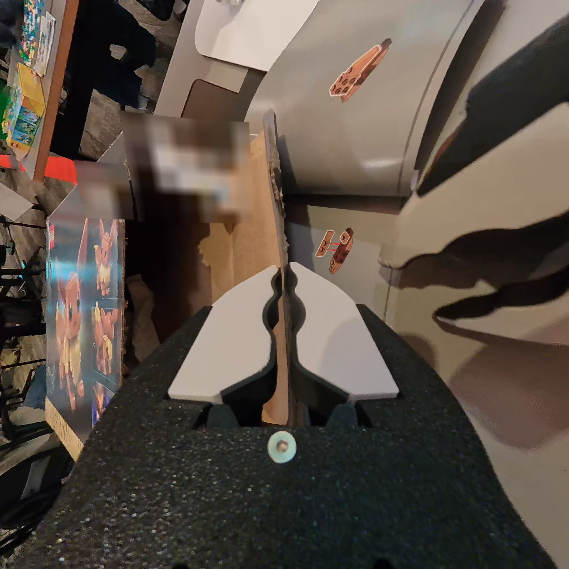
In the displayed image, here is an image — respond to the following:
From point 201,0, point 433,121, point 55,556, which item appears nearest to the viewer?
point 55,556

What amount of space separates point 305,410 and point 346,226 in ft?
0.47

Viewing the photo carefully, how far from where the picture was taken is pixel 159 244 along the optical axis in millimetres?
289

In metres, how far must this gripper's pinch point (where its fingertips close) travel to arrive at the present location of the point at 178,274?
0.18

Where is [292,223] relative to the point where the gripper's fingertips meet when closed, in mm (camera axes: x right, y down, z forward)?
(7, -43, 59)

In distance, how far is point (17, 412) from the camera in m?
1.46

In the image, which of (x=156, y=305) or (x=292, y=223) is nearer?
(x=292, y=223)

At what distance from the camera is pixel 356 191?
0.15 metres

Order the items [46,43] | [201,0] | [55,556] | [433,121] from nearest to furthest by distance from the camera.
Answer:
[55,556] < [433,121] < [201,0] < [46,43]

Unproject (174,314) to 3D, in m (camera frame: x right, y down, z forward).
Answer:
(-0.133, 0.036, 0.287)

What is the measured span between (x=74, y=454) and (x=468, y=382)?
0.33 metres

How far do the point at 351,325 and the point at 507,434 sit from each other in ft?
0.43

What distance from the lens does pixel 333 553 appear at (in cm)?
3.7

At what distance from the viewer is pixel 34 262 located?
126.69 inches

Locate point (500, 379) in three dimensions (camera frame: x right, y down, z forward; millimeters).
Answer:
(122, 54, 135)

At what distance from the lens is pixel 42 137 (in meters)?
0.98

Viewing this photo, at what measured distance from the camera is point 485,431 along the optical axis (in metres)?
0.14

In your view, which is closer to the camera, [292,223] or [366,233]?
[366,233]

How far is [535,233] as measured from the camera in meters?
0.13

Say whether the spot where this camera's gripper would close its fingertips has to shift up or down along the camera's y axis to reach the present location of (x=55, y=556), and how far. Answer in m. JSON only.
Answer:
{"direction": "down", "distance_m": 0.052}

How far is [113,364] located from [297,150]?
197mm

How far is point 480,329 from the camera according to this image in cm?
11.4

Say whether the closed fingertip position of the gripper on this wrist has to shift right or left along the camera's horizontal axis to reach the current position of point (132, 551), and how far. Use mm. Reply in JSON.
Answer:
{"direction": "left", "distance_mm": 23}

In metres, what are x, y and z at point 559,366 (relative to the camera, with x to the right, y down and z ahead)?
(0.142, 0.042, 0.123)

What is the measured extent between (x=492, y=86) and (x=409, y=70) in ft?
0.25

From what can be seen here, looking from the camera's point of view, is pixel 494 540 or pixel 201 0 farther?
pixel 201 0

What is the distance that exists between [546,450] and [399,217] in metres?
0.15
